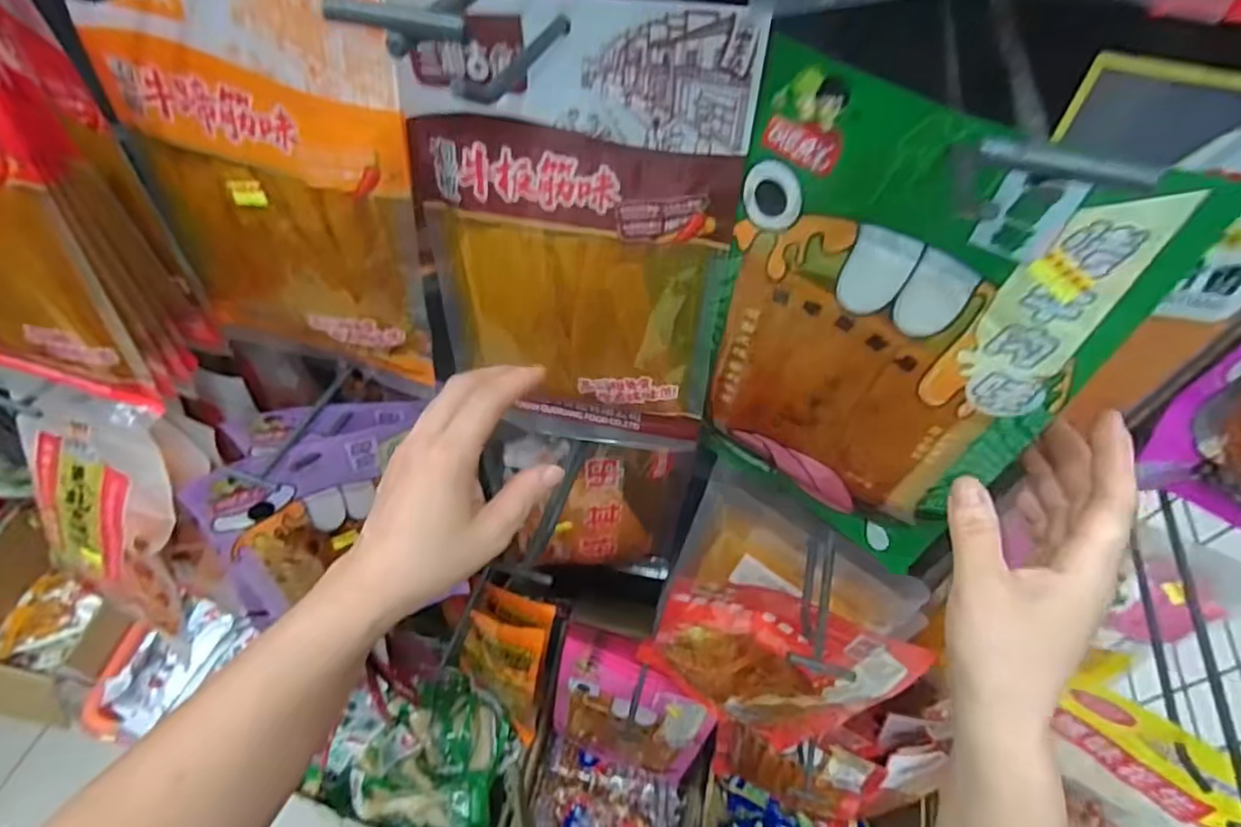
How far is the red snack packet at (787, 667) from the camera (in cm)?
53.2
